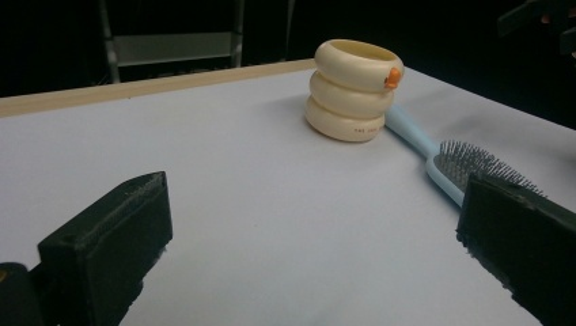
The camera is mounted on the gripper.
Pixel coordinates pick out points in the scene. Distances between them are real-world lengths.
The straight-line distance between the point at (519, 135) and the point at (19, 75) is 1580 millimetres.
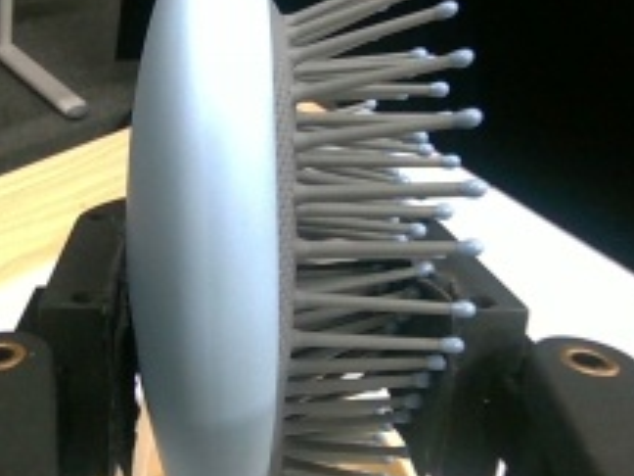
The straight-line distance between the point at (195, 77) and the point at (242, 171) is 11 millimetres.
